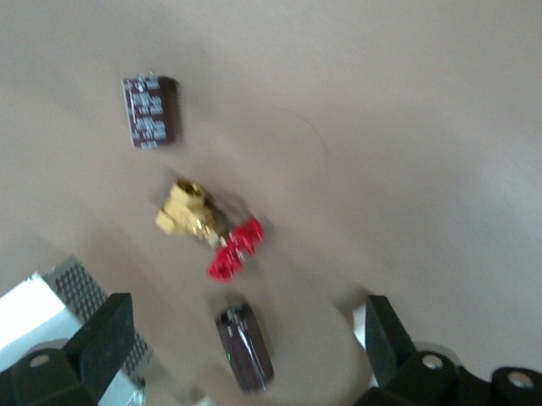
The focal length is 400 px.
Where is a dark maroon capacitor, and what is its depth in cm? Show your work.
Location: (242, 340)
Edges: (227, 354), (264, 341)
Apparent size = √((264 − 227)² + (354 − 341)²) = 39 px
Real size ≈ 3.0 cm
Distance from the camera = focal length × real size ÷ apparent size = 400 × 3.0 ÷ 39 = 30.8 cm
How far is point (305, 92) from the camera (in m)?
0.272
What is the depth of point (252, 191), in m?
0.293
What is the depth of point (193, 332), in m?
0.330
